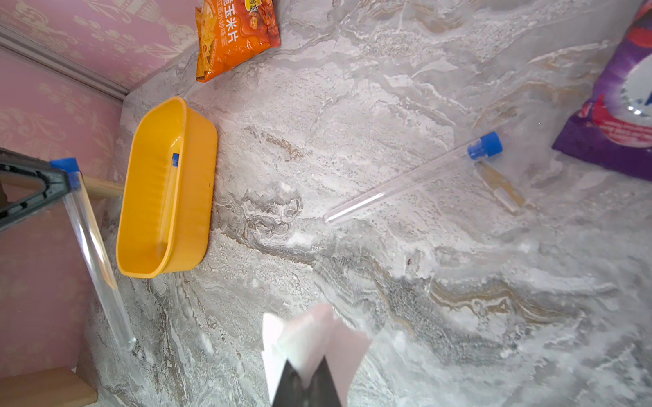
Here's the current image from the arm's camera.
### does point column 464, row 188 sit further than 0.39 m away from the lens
no

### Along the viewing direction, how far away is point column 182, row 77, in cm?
Point column 182, row 77 sits about 52.9 cm away.

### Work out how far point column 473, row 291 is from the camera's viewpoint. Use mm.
About 216 mm.

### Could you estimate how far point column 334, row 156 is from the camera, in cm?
30.5 cm, roughly.

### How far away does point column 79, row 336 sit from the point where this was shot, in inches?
About 22.7 in.

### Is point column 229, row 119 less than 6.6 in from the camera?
no

